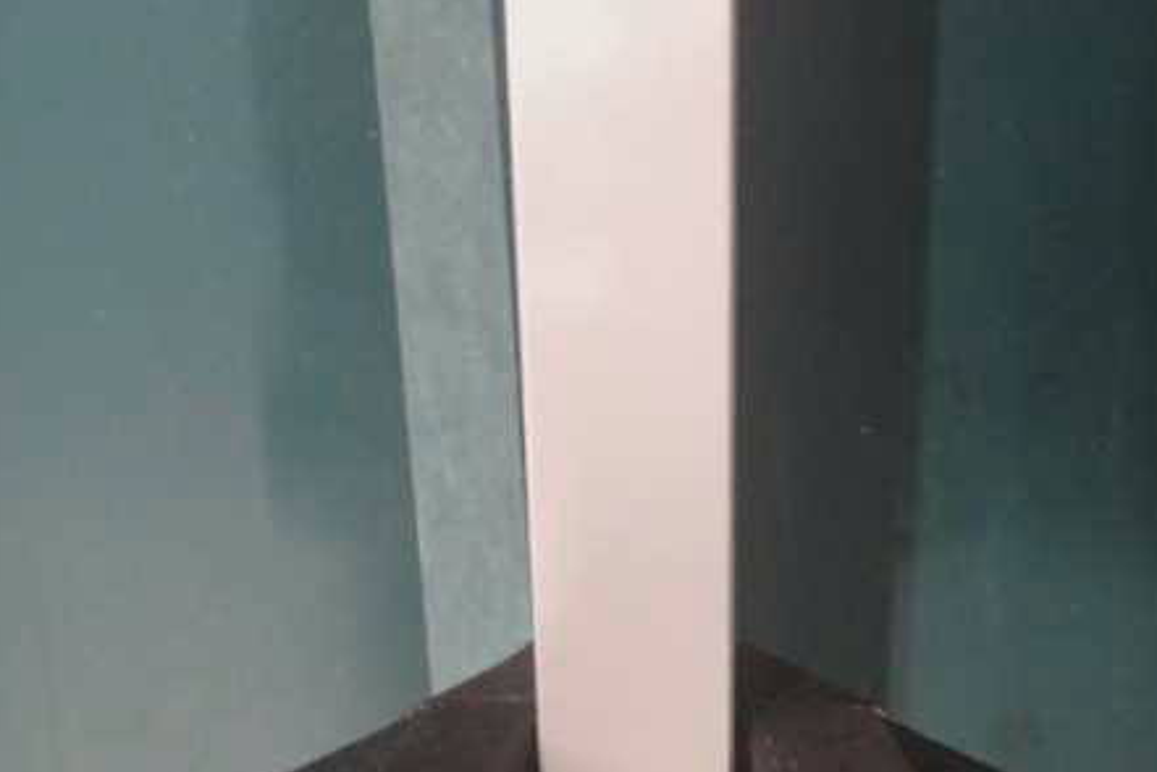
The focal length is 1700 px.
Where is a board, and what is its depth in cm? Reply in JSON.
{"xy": [617, 345], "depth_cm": 11.5}
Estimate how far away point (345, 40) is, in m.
0.156
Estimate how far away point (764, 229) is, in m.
0.161
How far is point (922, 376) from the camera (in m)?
0.166
